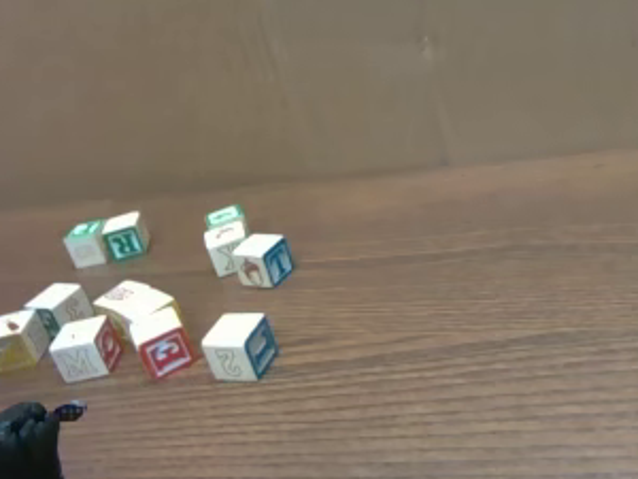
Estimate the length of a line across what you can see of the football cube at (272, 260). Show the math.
Real size ≈ 4.1 cm
Edges: (237, 260), (292, 260)
Apparent size = 292 - 237 = 55 px
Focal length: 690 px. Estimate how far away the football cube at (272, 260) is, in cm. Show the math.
Distance = focal length · real size / apparent size = 690 · 4.1 / 55 = 51.4 cm
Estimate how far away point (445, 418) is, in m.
0.359
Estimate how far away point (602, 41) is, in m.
0.575
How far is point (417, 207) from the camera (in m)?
0.592
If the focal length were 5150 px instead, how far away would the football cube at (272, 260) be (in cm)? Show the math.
Distance = focal length · real size / apparent size = 5150 · 4.1 / 55 = 383.9 cm
